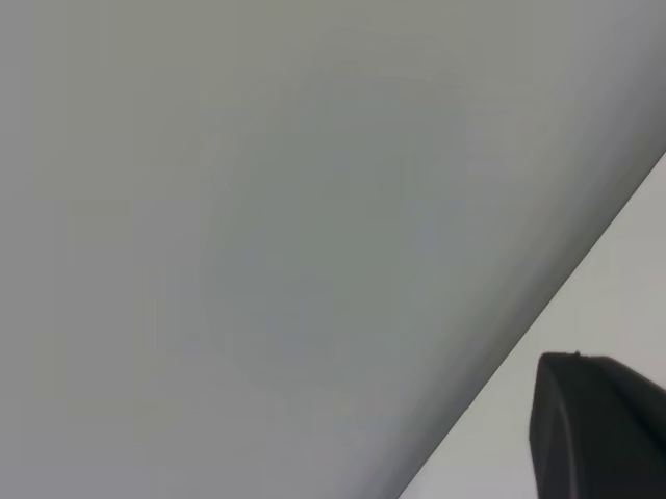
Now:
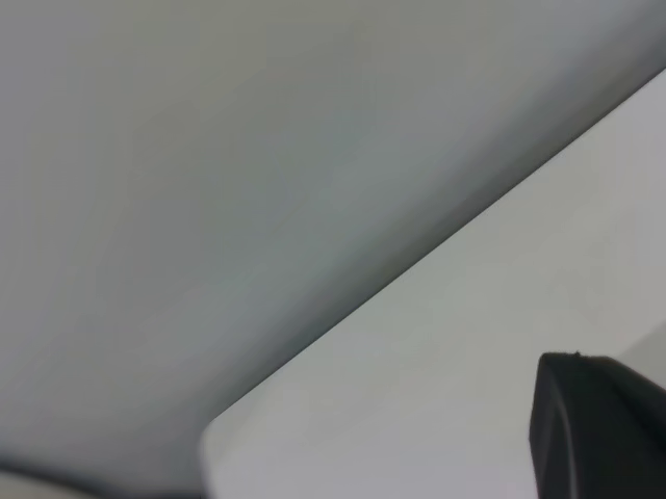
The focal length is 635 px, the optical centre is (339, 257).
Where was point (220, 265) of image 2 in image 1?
[328, 372]
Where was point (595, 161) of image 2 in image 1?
out of view
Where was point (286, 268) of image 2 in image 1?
[397, 356]
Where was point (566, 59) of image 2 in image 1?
[626, 60]
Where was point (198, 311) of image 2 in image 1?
[321, 421]
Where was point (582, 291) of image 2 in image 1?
out of view
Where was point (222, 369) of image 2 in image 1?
[366, 473]
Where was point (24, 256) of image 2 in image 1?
[142, 415]
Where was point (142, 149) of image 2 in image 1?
[216, 287]
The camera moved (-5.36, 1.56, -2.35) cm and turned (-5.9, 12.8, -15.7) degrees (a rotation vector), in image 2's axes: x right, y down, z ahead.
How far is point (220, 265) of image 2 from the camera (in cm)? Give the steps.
In image 1: (328, 372)
Lens distortion: small
Corrected for the turn = (328, 372) rotated by (5.9, -12.8, 15.7) degrees = (163, 282)
Shift in x = 163 - 220 = -57 px
Pixels from centre = 163 - 339 = -176 px
Depth = (focal length * move right - pixels from centre * move ahead) / shift = (635 * (-5.36) - (-176) * (-2.35)) / (-57) = (-3403.6 - 413.6) / (-57) = -3817.2 / (-57) = 67.0 cm
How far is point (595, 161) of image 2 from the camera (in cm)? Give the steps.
In image 1: out of view, so can't triangulate
Depth by eye ~ 66.0 cm
